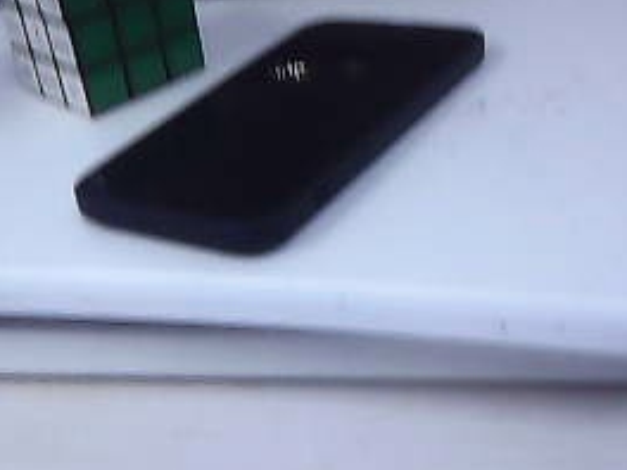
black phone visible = yes
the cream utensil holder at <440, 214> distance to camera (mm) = not found
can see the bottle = no
